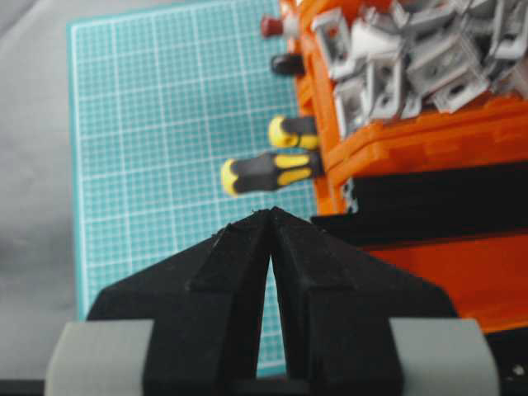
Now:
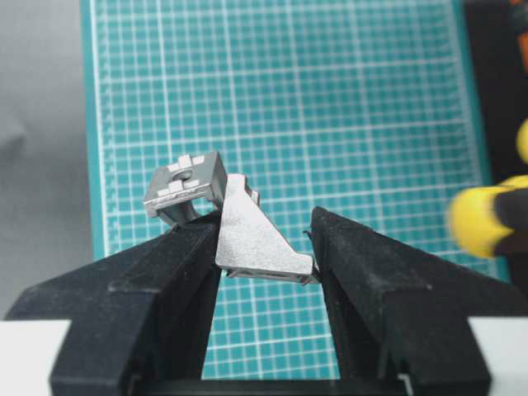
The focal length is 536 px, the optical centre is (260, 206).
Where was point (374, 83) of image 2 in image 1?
[259, 122]
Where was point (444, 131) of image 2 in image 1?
hidden
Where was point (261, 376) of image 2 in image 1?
hidden
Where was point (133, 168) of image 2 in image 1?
[100, 190]
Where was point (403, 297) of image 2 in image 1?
on the gripper
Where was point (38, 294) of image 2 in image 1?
on the gripper
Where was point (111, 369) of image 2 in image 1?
on the gripper
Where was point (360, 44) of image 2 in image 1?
[249, 97]
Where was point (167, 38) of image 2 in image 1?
[122, 106]
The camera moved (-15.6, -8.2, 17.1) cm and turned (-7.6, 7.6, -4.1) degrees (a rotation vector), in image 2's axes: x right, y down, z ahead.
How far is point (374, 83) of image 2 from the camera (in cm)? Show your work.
Match in image 1: (259, 122)
Lens distortion: small
Without the rotation = (259, 122) rotated by (7.6, -7.6, 4.1) degrees = (195, 44)
Parallax in x = 195 − 374 = -179 px
Pixels from centre = 195 − 260 = -65 px
Depth = (focal length × move right − pixels from centre × move ahead) ÷ parallax = (536 × (-15.6) − (-65) × 17.1) ÷ (-179) = (-8361.6 − (-1111.5)) ÷ (-179) = -7250.1 ÷ (-179) = 40.5 cm
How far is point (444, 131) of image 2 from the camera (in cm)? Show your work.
Match in image 1: hidden, so can't triangulate
Estimated depth ≈ 40.8 cm
